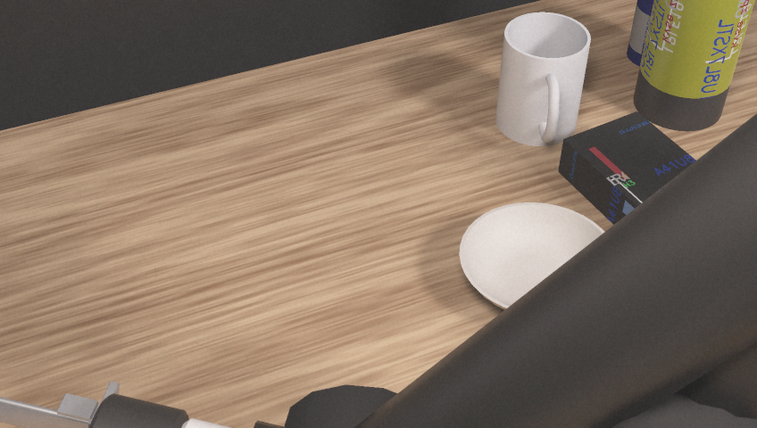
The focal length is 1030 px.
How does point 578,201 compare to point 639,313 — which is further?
point 578,201

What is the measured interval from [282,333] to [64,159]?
30.7cm

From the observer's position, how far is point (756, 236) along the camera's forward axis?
0.408 meters

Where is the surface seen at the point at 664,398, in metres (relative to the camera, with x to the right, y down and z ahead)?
(0.131, 0.085, 0.472)

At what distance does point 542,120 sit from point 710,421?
0.528 m

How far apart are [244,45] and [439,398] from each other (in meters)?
0.710

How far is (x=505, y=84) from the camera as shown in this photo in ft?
3.175

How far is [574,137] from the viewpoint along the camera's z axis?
0.934m

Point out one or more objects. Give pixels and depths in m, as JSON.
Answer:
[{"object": "bowl", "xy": [521, 247], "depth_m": 0.882}]

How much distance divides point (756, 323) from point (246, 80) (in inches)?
28.52

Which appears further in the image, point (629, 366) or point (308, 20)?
point (308, 20)

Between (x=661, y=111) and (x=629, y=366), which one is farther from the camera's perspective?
(x=661, y=111)

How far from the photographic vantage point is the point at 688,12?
0.923 meters

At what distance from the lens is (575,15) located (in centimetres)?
115.9

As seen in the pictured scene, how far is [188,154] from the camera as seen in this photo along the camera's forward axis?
0.978 metres

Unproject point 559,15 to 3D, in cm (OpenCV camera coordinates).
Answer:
(17.1, -18.8, 97.4)

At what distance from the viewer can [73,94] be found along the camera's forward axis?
1.099 m

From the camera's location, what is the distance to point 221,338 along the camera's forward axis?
0.813 meters
